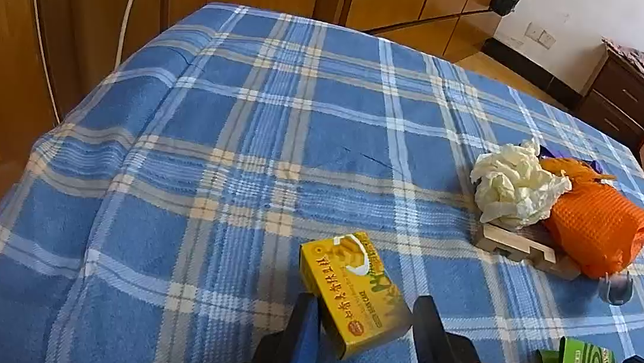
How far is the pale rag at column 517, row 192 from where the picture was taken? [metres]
approx. 0.182 metres
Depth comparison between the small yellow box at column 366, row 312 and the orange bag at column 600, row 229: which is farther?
the orange bag
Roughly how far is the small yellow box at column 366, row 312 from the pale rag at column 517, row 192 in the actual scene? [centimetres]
approx. 11.2 centimetres
